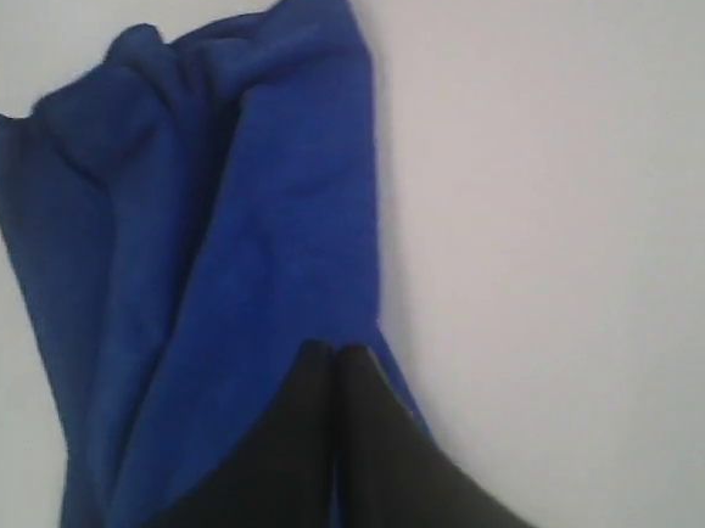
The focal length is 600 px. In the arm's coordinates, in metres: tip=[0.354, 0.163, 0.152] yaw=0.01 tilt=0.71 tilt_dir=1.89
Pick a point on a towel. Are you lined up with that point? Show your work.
Towel: at (214, 243)
Where the gripper would land, going straight down: (409, 410)
Error right in the image ≈ -0.088 m
Error up in the image ≈ 0.074 m
Image right, in the arm's axes = (cos(yaw), sin(yaw)) = (cos(0.01), sin(0.01)) = (1.000, 0.010)
Image up, in the arm's axes = (-sin(yaw), cos(yaw)) = (-0.010, 1.000)
Move = error right × image right + error up × image up = -0.088 × (1.000, 0.010) + 0.074 × (-0.010, 1.000) = (-0.089, 0.073) m
Goal = tip + move = (0.354, 0.163) + (-0.089, 0.073) = (0.265, 0.236) m
Length of the move = √((-0.089)² + 0.073²) = 0.115 m
Lined up (within 0.02 m)? 0.115 ≥ 0.02, so no
